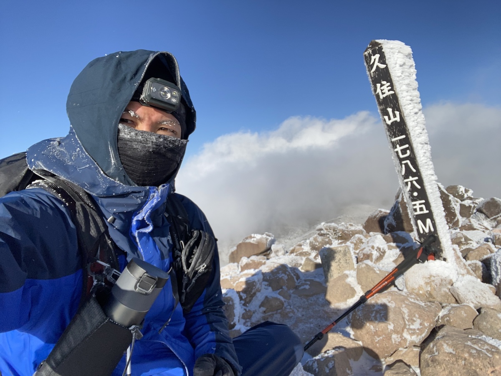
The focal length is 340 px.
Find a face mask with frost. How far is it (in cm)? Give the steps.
Position in the image: (148, 155)
Edges: (117, 143), (178, 166)
Apparent size = √((178 - 117)² + (166 - 143)²) = 65 px
Physical size ≈ 16.3 cm
Distance from the camera = focal length × physical size / apparent size = 340 × 16.3 / 65 = 85.3 cm
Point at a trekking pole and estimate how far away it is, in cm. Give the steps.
Position in the image: (383, 282)
Edges: (304, 348), (436, 240)
Apparent size = √((436 - 304)² + (348 - 240)²) = 171 px
Physical size ≈ 92.4 cm
Distance from the camera = focal length × physical size / apparent size = 340 × 92.4 / 171 = 183.7 cm
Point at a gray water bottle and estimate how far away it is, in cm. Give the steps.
Position in the image: (135, 293)
Edges: (115, 321), (153, 265)
Apparent size = √((153 - 115)² + (321 - 265)²) = 68 px
Physical size ≈ 13.0 cm
Distance from the camera = focal length × physical size / apparent size = 340 × 13.0 / 68 = 65.0 cm
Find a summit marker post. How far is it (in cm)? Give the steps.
Position in the image: (410, 140)
Edges: (380, 40), (460, 270)
Apparent size = √((460 - 380)² + (270 - 40)²) = 244 px
Physical size ≈ 138.4 cm
Distance from the camera = focal length × physical size / apparent size = 340 × 138.4 / 244 = 192.9 cm
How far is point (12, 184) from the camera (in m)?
0.752
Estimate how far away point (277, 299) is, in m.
2.119
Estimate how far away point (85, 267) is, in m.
0.712
